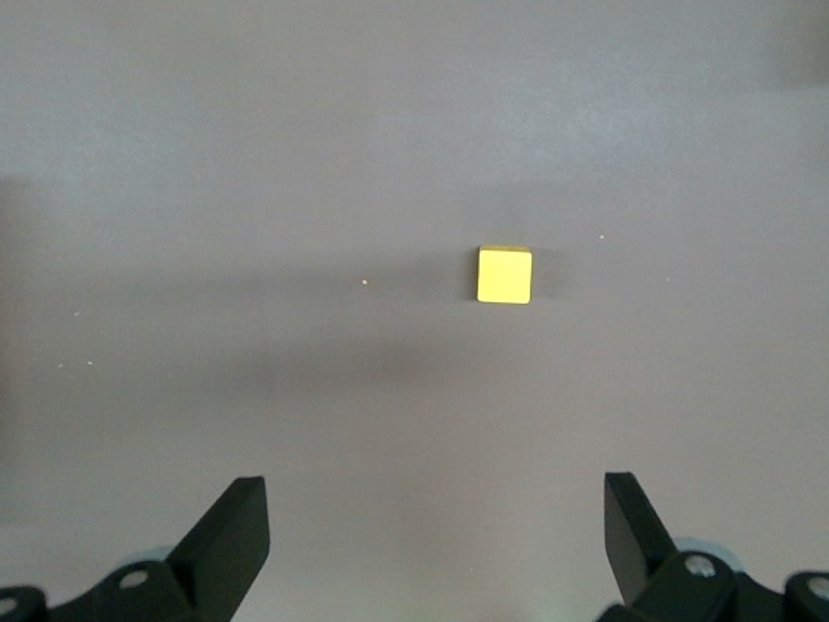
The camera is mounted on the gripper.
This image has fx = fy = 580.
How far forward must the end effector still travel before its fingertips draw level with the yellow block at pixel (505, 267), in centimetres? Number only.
38.2
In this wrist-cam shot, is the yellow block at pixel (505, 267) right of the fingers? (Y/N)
Y.
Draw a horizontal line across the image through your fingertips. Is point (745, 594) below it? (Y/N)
Y.
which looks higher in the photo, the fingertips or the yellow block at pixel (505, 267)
The yellow block at pixel (505, 267).
